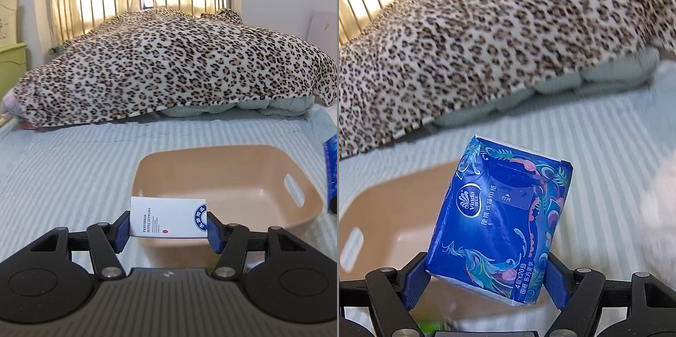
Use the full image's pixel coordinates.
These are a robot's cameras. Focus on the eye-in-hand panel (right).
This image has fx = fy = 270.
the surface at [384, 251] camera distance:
41.9 centimeters
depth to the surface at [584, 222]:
37.3 centimeters
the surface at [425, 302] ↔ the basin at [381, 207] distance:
22.9 centimeters
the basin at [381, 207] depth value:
42.1 centimeters
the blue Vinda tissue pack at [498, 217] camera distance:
12.7 centimeters
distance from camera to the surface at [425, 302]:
25.1 centimeters
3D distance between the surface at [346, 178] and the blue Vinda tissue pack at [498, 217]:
73.4 centimeters
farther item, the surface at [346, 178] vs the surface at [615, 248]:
the surface at [346, 178]
